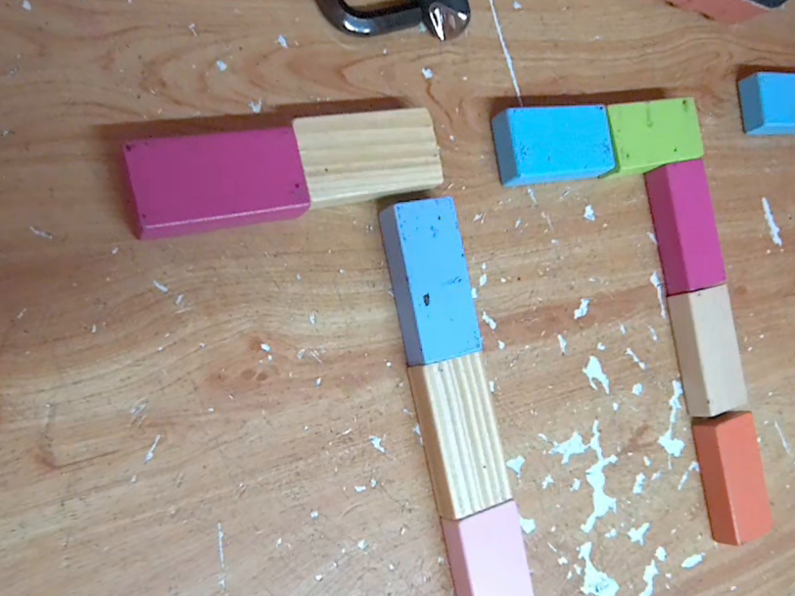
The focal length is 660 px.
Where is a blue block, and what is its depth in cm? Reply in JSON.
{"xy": [423, 248], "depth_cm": 26.1}
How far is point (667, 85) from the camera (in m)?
0.34
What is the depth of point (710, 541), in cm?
34.4
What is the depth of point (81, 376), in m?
0.22
